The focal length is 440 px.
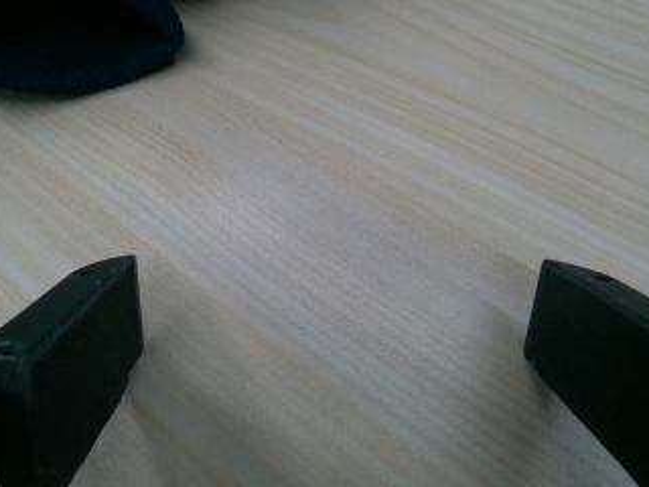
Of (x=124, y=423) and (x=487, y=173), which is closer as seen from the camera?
(x=124, y=423)

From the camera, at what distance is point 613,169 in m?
0.13

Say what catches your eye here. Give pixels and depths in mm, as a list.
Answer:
- cloth (33, 41): 137 mm

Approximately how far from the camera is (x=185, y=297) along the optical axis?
0.10m

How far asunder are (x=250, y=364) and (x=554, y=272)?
2.50 inches

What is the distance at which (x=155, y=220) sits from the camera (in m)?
0.11

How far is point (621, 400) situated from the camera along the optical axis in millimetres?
70

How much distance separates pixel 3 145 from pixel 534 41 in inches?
6.79

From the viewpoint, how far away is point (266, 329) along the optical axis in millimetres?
101

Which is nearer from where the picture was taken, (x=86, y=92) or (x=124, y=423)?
(x=124, y=423)

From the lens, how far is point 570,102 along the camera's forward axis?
0.14 meters

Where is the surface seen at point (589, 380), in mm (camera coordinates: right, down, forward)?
(43, 23, 76)

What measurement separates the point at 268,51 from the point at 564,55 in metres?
0.10

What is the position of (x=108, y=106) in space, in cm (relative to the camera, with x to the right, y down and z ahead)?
(-6.6, -4.2, 13.0)

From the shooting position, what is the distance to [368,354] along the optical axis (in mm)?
100

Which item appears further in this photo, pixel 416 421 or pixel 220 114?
pixel 220 114

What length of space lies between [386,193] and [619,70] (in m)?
0.09

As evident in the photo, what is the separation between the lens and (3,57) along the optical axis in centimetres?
12.9
